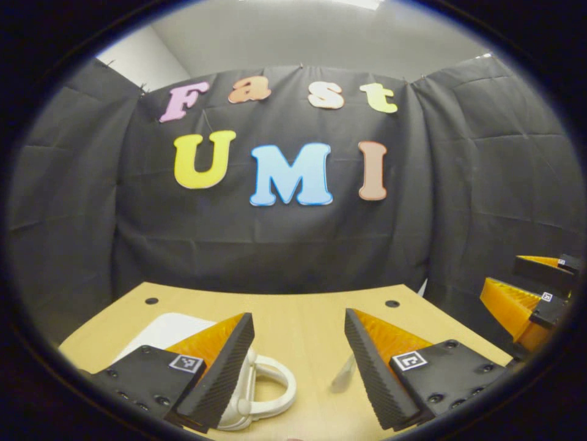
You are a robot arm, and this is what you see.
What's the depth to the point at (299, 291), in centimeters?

Looks like 55.6 centimeters.

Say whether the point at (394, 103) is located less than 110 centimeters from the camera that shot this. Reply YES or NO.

YES.

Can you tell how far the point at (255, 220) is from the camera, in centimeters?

The point at (255, 220) sits about 54.5 centimeters away.

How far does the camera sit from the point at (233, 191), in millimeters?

The depth is 544 millimeters.

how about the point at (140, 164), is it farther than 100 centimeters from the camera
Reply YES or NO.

NO.

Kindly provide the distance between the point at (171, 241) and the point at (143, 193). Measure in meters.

Estimated: 0.224 meters.

